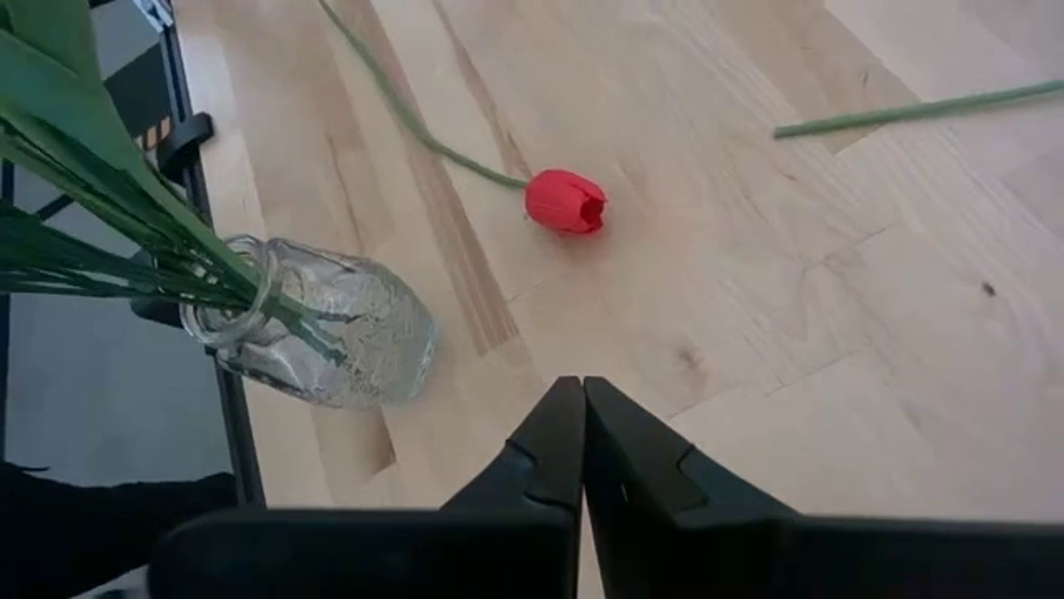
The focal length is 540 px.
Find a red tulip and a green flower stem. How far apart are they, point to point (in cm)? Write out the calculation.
Red tulip: at (562, 197), depth ≈ 28.1 cm
Green flower stem: at (933, 108), depth ≈ 26.4 cm
Offset across the image ≈ 18.8 cm
Depth offset = 28.1 - 26.4 = 1.7 cm
Total distance = sqrt(offset across the image^2 + depth offset^2) = sqrt(18.8^2 + 1.7^2) = 18.9 cm
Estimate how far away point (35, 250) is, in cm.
15.3
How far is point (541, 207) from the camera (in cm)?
28.8
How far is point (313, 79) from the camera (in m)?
0.422
